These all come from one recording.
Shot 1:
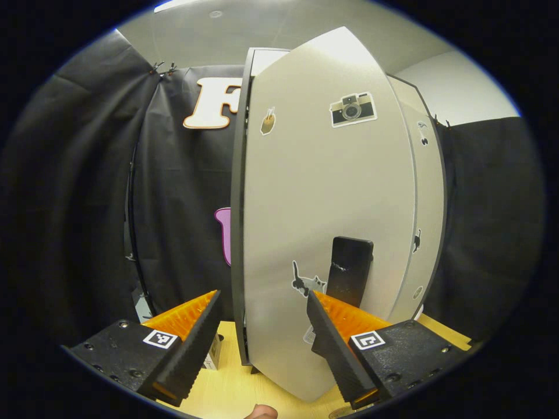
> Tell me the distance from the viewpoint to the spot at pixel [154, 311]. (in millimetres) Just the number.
555
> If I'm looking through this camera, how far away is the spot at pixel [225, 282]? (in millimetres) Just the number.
660
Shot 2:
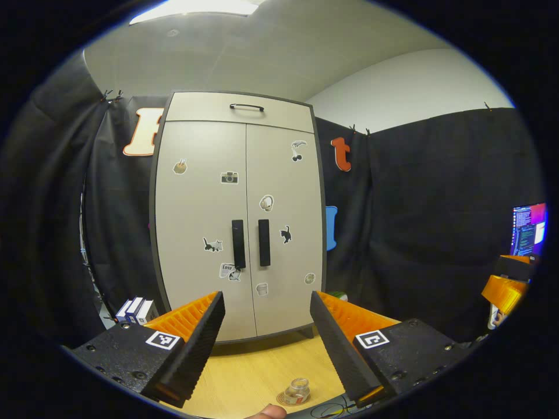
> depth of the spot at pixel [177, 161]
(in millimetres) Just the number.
427
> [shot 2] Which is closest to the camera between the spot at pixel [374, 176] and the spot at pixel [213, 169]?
spot at pixel [213, 169]
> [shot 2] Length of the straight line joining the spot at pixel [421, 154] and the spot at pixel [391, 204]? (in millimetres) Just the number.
523
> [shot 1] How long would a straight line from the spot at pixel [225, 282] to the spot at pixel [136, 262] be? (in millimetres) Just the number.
374
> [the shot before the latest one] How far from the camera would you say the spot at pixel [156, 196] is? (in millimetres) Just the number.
582
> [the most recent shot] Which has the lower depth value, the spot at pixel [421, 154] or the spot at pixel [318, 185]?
spot at pixel [318, 185]
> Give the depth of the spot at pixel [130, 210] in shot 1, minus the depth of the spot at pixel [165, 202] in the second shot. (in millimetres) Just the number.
121
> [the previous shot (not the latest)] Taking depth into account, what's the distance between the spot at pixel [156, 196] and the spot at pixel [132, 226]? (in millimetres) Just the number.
161
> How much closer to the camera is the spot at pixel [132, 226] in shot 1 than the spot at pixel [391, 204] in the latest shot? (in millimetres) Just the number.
722
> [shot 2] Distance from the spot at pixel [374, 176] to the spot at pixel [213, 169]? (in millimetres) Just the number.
1247
